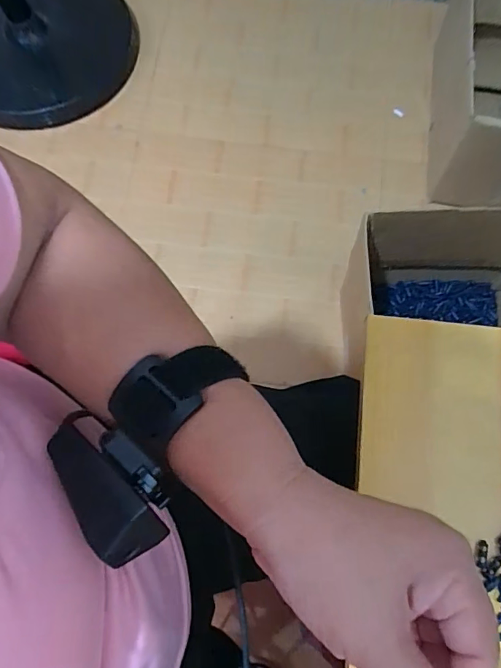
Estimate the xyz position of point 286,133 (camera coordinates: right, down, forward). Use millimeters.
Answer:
(81, -413, 1050)

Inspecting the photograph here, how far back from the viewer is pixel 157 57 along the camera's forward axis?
3.690 ft

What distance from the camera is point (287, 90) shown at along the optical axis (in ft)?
3.731

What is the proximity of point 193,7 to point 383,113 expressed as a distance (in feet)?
1.578

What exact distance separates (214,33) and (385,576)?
48.53 inches

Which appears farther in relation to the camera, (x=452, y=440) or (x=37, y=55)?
(x=37, y=55)

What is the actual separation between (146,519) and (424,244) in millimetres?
628

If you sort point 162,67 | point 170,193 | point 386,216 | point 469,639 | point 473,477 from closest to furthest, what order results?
1. point 469,639
2. point 473,477
3. point 386,216
4. point 170,193
5. point 162,67

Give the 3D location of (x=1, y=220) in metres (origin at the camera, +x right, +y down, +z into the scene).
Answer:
(-0.101, -0.045, 0.214)

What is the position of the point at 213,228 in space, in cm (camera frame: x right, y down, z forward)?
(-6.7, -19.8, 96.0)

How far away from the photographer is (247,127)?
1082 millimetres

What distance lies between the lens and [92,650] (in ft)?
0.710

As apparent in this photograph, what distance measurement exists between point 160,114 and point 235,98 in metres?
0.187

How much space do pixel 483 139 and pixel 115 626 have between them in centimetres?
85.3

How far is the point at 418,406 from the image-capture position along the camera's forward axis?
30.7cm

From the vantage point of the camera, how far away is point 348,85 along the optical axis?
1.118 metres

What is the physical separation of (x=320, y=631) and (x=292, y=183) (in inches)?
36.62

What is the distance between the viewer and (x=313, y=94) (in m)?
1.114

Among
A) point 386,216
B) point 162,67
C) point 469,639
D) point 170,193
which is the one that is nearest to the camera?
point 469,639

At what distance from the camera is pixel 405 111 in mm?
1033

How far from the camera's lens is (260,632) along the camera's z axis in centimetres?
69.0

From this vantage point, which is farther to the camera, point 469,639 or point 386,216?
point 386,216
